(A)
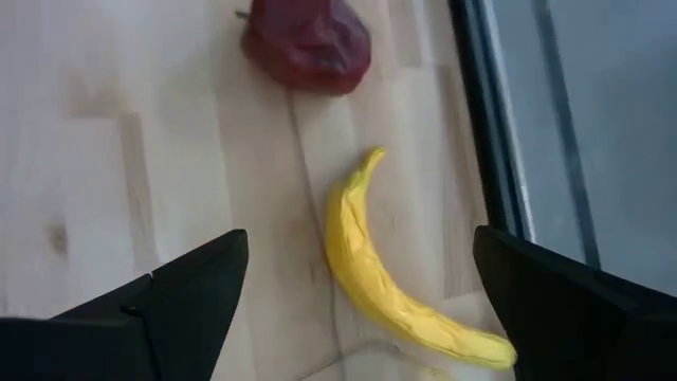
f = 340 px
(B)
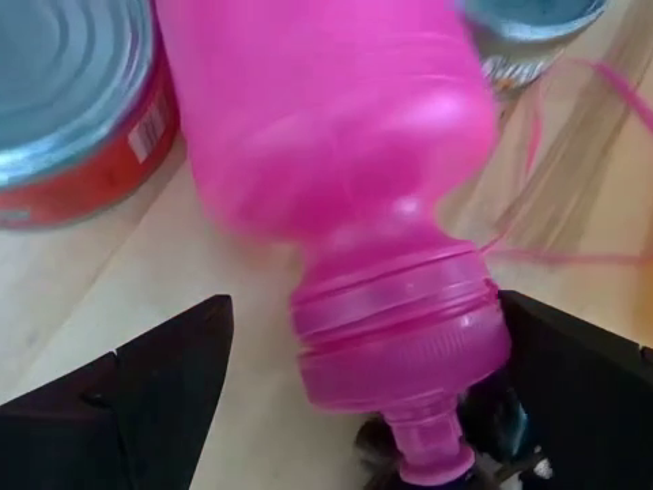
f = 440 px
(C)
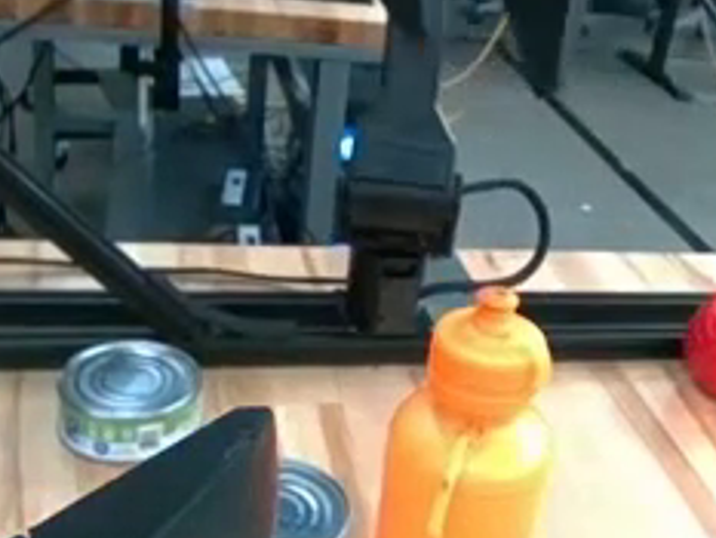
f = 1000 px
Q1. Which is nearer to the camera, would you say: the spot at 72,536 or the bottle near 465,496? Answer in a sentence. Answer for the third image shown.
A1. Looking at the spot at 72,536 and the bottle near 465,496, what sits nearer the lens is the spot at 72,536.

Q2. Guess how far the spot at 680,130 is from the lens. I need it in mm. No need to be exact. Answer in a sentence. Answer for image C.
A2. From where the picture was taken, the spot at 680,130 is about 4123 mm away.

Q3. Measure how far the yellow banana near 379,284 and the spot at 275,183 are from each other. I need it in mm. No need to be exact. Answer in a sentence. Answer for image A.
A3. Measured in 3D, the distance from the yellow banana near 379,284 to the spot at 275,183 is 88 mm.

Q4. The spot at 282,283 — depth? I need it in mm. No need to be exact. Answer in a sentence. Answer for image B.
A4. The camera is separated from the spot at 282,283 by 137 mm.

